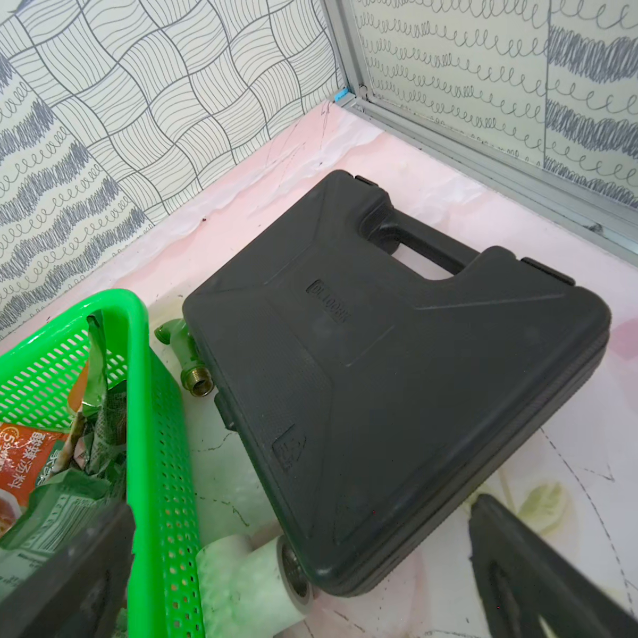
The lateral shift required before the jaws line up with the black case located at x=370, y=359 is 0.04 metres right.
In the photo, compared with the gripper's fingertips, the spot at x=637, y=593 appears lower.
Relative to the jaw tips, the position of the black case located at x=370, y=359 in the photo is higher.
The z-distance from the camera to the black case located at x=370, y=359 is 0.20 metres.
